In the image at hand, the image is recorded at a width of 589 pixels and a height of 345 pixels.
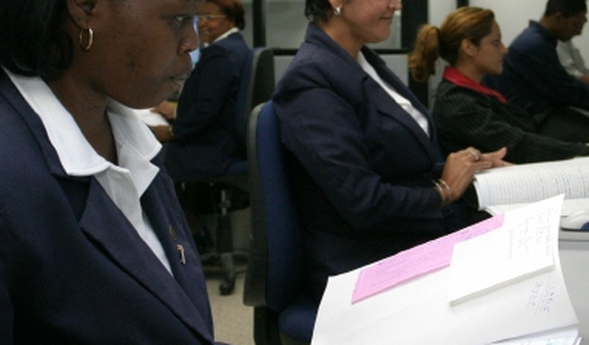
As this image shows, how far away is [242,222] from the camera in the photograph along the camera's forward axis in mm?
4188

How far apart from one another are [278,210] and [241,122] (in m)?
1.99

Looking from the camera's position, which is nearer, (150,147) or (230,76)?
(150,147)

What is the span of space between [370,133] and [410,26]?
2733 millimetres

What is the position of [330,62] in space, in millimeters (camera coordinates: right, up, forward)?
(72, 220, 1920)

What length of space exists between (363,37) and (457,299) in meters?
1.26

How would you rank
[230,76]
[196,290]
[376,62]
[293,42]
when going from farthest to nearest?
[293,42] > [230,76] > [376,62] > [196,290]

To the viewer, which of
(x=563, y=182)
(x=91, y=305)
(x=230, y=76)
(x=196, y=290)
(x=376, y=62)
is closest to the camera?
(x=91, y=305)

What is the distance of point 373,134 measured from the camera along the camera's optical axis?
1.92 m

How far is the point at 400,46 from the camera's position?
185 inches

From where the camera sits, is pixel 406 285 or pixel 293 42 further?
pixel 293 42

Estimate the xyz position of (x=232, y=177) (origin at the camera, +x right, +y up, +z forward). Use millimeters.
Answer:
(-242, -20, 3779)

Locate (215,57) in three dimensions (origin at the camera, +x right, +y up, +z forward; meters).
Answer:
(-0.31, 0.45, 3.75)

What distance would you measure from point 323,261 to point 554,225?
2.95 ft

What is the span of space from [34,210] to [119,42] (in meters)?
0.19

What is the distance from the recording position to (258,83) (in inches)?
153

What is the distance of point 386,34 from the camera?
215 centimetres

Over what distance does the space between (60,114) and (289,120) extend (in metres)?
0.90

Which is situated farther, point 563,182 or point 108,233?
point 563,182

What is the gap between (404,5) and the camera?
455 cm

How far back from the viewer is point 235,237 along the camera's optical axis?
4234 millimetres

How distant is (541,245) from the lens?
91 cm

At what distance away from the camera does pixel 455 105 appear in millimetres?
2690
